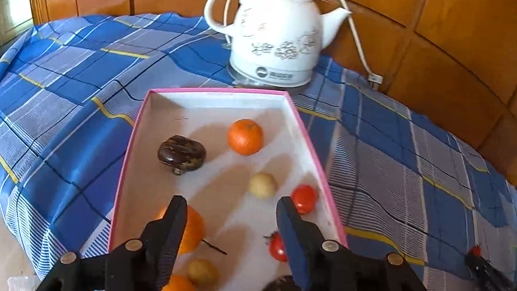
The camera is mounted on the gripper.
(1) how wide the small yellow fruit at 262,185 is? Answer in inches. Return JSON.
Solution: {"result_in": 1.0}
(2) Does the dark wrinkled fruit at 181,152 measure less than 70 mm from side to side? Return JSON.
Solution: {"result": true}
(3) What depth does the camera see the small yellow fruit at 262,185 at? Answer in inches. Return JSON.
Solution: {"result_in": 8.1}
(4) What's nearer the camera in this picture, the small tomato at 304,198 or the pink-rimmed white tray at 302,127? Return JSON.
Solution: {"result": "small tomato"}
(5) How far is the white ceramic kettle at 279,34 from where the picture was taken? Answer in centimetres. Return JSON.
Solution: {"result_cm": 29.0}
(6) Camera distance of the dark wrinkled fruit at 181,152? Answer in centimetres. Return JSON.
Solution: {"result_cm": 21.5}
